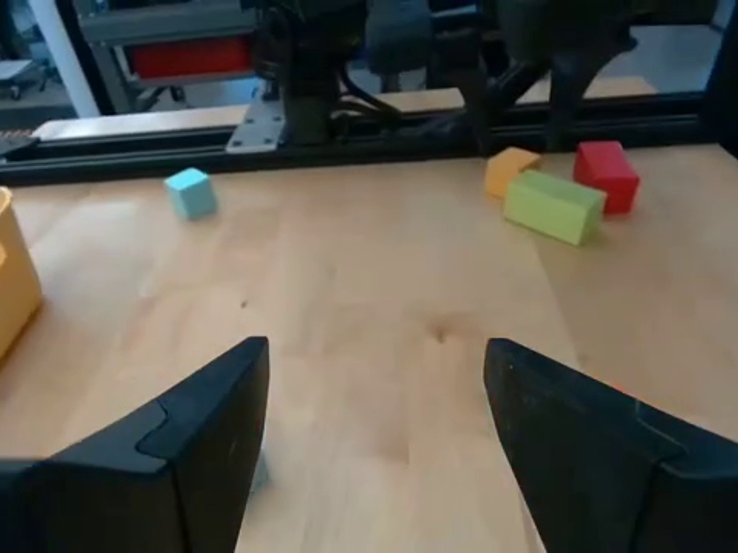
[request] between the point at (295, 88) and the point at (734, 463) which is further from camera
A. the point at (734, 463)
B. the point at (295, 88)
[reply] B
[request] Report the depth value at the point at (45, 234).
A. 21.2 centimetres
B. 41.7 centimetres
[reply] B
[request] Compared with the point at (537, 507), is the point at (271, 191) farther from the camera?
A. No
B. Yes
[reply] B
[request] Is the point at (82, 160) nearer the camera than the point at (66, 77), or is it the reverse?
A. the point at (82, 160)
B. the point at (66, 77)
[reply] A
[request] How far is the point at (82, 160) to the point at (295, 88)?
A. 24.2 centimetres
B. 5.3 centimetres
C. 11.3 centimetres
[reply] A
